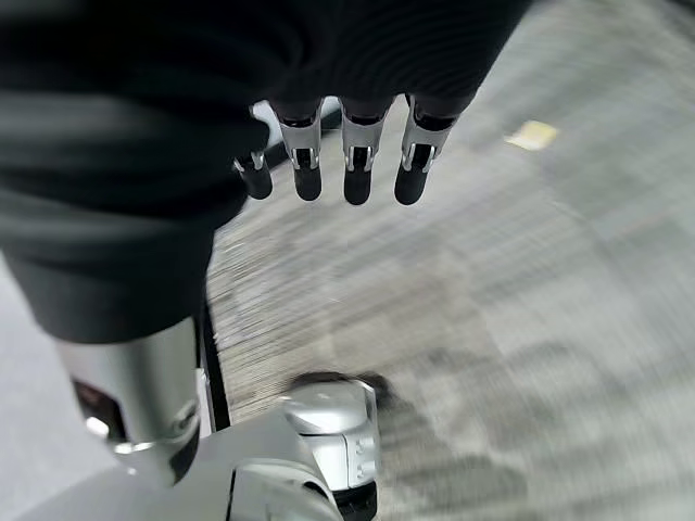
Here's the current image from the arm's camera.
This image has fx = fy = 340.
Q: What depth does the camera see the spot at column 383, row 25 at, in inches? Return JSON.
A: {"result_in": 2.4}
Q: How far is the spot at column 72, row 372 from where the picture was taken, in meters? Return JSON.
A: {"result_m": 0.063}
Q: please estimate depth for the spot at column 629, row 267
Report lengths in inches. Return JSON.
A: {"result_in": 20.7}
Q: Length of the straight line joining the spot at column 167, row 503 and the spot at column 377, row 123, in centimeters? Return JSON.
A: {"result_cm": 17.2}
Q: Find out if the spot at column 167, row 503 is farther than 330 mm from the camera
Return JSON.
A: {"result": false}
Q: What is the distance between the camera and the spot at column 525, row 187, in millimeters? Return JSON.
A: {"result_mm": 603}
